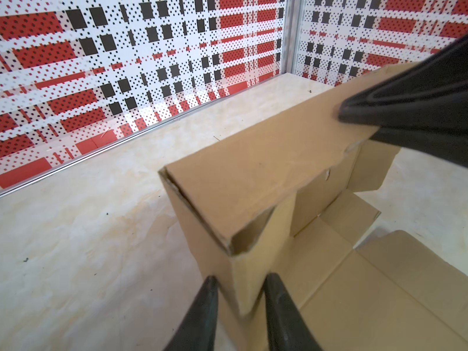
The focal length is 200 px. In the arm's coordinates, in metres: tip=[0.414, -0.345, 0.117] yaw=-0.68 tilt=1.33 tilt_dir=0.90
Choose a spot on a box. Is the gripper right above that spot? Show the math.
Box: at (247, 171)
Spot straight below the gripper: (244, 341)
Error right in the image ≈ 0.005 m
Error up in the image ≈ 0.022 m
Image right, in the arm's axes = (cos(yaw), sin(yaw)) = (cos(-0.68), sin(-0.68)) = (0.778, -0.629)
Image up, in the arm's axes = (-sin(yaw), cos(yaw)) = (0.629, 0.778)
Move = error right * image right + error up * image up = 0.005 * (0.778, -0.629) + 0.022 * (0.629, 0.778) = (0.018, 0.014) m
Target = tip + move = (0.414, -0.345) + (0.018, 0.014) = (0.432, -0.331) m
Distance to move = sqrt(0.018^2 + 0.014^2) = 0.023 m
Lined up (within 0.02 m)? 0.023 >= 0.02, so no
